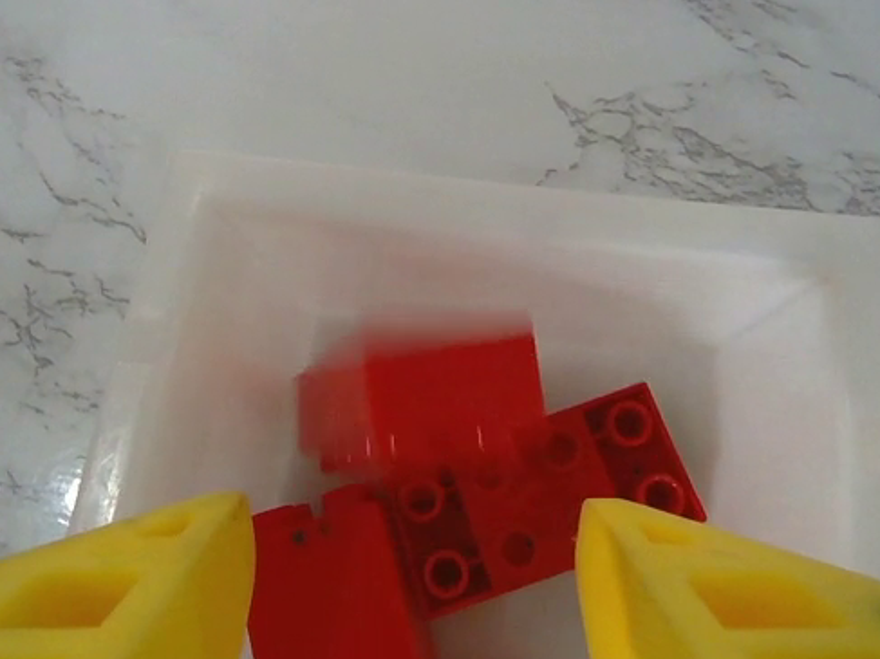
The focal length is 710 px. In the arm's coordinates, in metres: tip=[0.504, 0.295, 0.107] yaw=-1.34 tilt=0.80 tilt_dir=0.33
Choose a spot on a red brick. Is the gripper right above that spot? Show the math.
Red brick: pixel (421, 398)
Going straight down, the gripper lands at: (448, 533)
Error right in the picture ≈ -0.004 m
Error up in the picture ≈ 0.024 m
Picture right, in the arm's axes = (cos(yaw), sin(yaw)) = (cos(-1.34), sin(-1.34)) = (0.229, -0.973)
Picture up, in the arm's axes = (-sin(yaw), cos(yaw)) = (0.973, 0.229)
Move = error right * picture right + error up * picture up = -0.004 * (0.229, -0.973) + 0.024 * (0.973, 0.229) = (0.022, 0.009) m
Goal = tip + move = (0.504, 0.295) + (0.022, 0.009) = (0.526, 0.304) m
Length of the move = sqrt(0.022^2 + 0.009^2) = 0.024 m
Lined up (within 0.02 m)? 0.024 >= 0.02, so no
